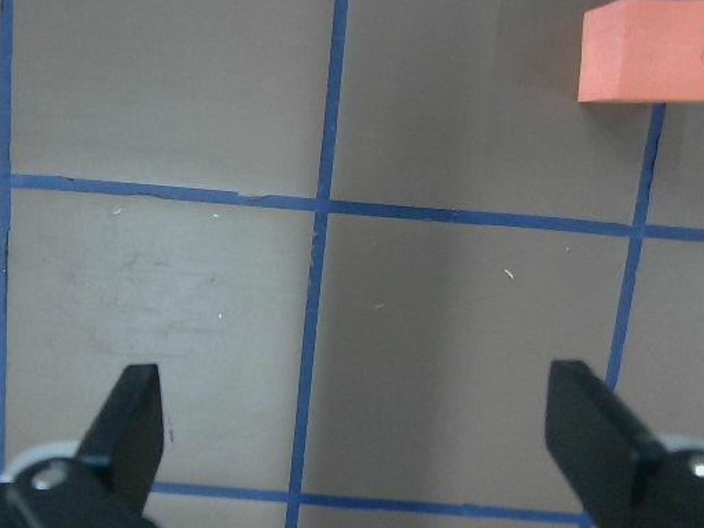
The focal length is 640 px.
Along the gripper's pointing direction, how far is the fingertip plane from the small orange matte foam cube?
11.0 in

Sideways and up-down adjustment to point the claw at the small orange matte foam cube?
7.8 in to the right, 3.8 in up

